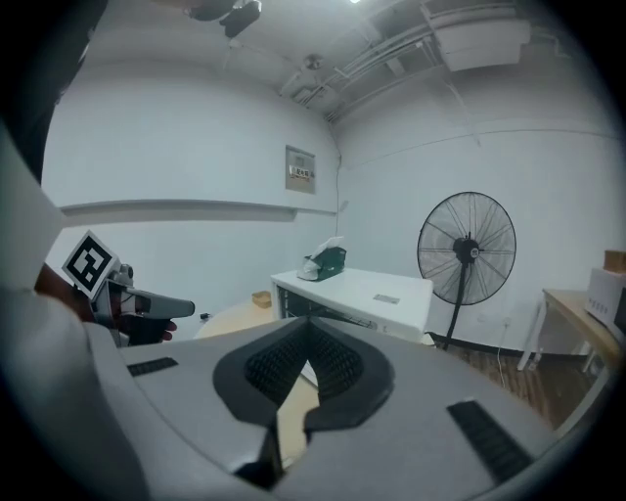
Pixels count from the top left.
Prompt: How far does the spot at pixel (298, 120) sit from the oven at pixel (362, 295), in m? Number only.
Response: 2.21

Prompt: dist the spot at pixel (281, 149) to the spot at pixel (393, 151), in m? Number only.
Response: 1.32

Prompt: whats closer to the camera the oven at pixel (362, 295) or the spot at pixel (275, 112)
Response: oven at pixel (362, 295)

